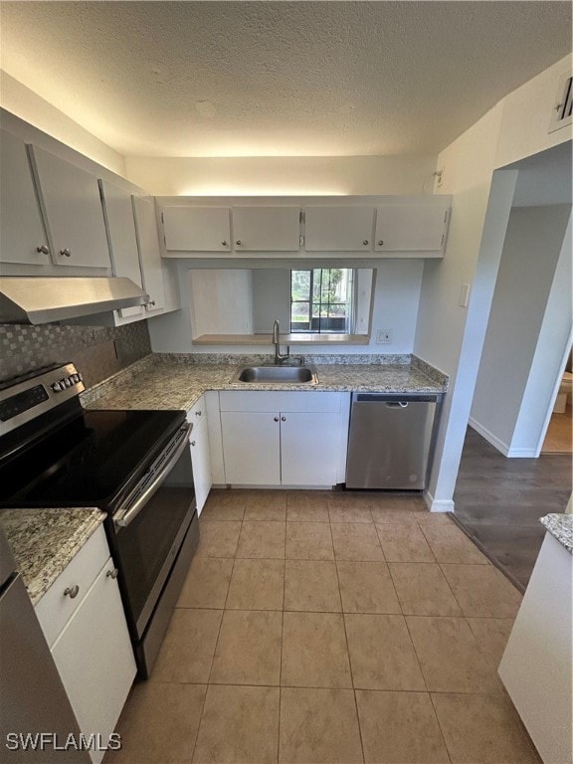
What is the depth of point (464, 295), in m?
1.871
